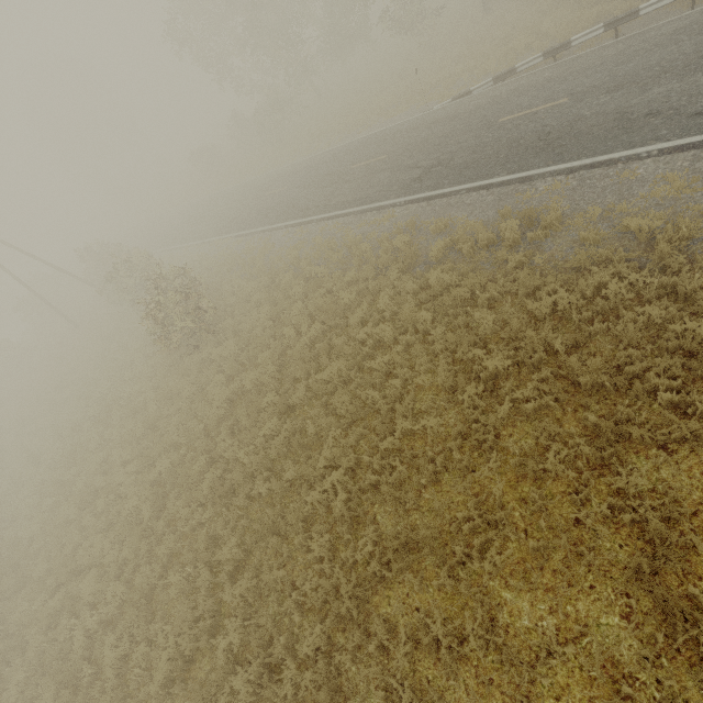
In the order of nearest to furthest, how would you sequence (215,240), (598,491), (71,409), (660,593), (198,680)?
(660,593) → (598,491) → (198,680) → (71,409) → (215,240)

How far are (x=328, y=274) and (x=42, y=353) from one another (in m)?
28.1

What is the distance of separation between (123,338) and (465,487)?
69.1 feet

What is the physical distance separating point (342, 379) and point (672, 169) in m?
9.37

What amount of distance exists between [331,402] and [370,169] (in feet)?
40.2

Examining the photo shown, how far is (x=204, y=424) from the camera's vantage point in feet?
39.4

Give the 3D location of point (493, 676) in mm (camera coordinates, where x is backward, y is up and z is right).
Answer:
(-4832, -4462, 1955)

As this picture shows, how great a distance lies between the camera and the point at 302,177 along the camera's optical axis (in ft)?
69.0

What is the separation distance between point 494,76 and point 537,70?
5.88 feet

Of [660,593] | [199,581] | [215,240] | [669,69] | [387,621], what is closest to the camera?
[660,593]

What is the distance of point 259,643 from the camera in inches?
258

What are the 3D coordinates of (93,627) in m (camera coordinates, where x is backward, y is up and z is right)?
(-8.62, -6.78, -6.32)

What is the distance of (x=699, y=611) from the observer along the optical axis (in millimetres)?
4371

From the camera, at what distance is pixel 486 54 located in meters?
18.6

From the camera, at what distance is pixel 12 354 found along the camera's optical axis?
96.7ft

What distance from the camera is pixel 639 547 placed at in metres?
4.96

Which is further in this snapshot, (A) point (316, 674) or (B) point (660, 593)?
(A) point (316, 674)

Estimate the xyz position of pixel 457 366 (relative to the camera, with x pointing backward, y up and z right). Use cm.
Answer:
(-827, -35, 249)

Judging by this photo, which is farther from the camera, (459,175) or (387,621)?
(459,175)

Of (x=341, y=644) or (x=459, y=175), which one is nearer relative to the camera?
(x=341, y=644)

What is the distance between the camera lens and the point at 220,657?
6.52 m
